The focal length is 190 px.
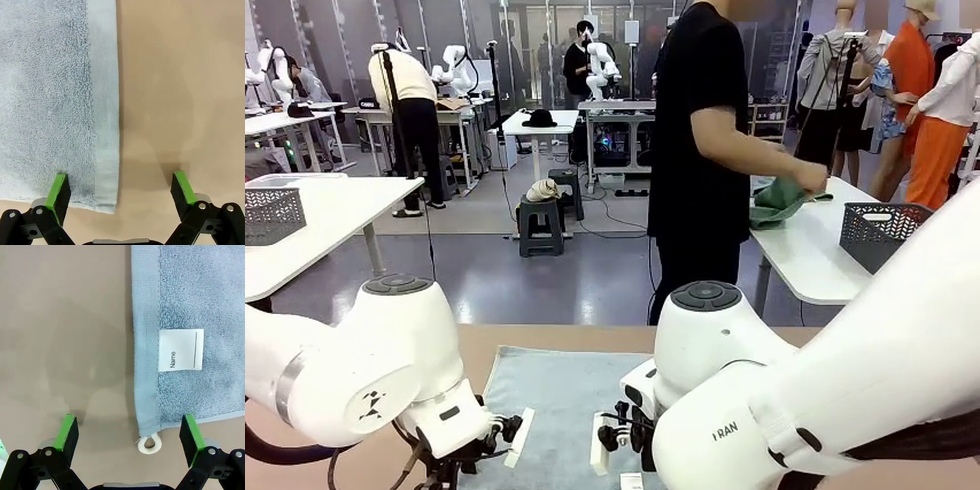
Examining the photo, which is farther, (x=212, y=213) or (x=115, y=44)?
(x=115, y=44)

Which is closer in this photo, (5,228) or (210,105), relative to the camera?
(5,228)

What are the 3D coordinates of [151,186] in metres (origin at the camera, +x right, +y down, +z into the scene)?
(0.024, 0.053, 0.146)

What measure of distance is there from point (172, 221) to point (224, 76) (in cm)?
14.0

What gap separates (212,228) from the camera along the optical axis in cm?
8.8

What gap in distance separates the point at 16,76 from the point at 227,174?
0.192m

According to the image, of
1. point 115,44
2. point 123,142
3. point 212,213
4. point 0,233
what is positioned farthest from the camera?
point 123,142

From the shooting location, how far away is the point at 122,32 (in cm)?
10.9

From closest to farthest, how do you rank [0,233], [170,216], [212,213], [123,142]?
1. [0,233]
2. [212,213]
3. [123,142]
4. [170,216]

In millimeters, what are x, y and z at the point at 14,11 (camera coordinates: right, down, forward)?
(-77, -81, 100)

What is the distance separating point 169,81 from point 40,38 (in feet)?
0.304

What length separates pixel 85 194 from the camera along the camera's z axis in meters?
0.149

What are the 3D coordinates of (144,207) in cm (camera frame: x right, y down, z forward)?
(2.0, 7.7, 15.4)

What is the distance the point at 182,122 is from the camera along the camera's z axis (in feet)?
0.420

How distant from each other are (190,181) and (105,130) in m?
0.084

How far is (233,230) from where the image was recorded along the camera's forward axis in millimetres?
70

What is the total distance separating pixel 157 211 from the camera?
0.156 m

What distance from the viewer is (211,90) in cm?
12.0

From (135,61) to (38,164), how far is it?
110mm

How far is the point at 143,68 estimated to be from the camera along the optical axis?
11.6 cm

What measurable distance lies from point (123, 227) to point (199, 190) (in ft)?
0.270

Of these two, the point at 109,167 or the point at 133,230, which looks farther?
the point at 133,230

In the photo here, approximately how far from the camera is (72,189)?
147 mm
